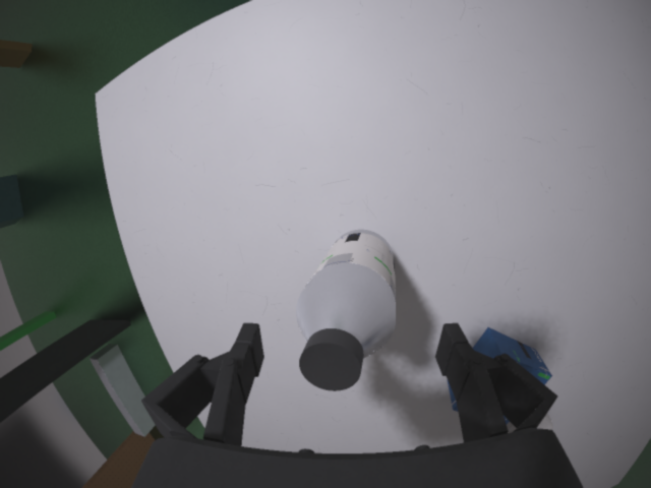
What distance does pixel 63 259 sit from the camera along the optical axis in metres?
1.613

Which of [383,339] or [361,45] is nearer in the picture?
[383,339]

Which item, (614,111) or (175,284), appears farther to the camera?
(175,284)

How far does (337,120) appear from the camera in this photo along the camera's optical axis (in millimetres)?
251

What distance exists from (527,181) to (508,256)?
0.244 feet

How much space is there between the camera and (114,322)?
155.7 centimetres

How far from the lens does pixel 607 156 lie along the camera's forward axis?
0.646ft

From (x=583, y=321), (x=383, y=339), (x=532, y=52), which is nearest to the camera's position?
(x=383, y=339)

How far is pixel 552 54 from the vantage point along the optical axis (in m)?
0.186

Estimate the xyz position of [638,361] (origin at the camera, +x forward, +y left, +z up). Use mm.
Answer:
(234, -456, -171)

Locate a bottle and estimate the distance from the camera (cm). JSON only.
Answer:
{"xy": [347, 309], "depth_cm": 15.1}

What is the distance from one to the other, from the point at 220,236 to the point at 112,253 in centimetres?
161.6

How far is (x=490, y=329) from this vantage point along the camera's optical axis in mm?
266

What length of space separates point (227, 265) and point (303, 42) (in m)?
0.245

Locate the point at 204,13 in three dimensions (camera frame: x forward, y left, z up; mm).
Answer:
(982, 544, 1039)

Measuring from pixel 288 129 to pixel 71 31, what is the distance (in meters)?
2.350

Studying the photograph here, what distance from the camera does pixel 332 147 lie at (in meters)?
0.259

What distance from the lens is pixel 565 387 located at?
0.885ft
